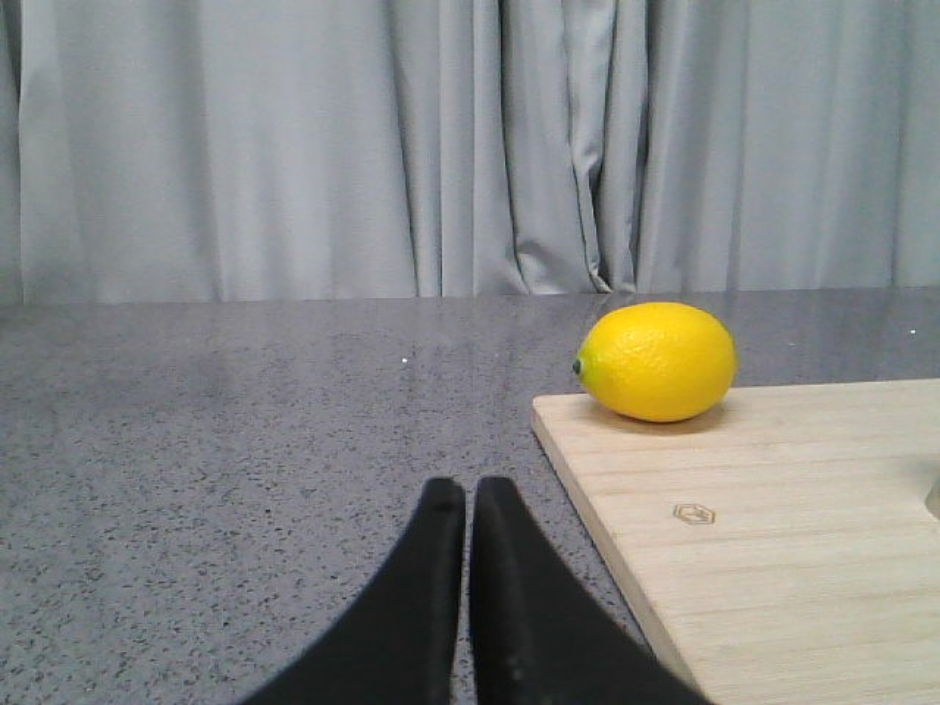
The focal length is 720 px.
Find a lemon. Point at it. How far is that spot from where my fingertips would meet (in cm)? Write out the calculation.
Where the fingertips would meet: at (468, 528), depth ≈ 11.6 cm
Lemon: at (657, 360), depth ≈ 36.7 cm
Forward = object depth − fingertip depth = 36.7 − 11.6 = 25.1 cm
Right of the fingertips ≈ 9.5 cm
Down from the fingertips ≈ -1.4 cm
Straight-line distance = √(forward² + right² + down²) = √(25.1² + 9.5² + (-1.4)²) = 26.9 cm
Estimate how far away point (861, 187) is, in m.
0.772
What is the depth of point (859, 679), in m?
0.218
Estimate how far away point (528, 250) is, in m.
0.759
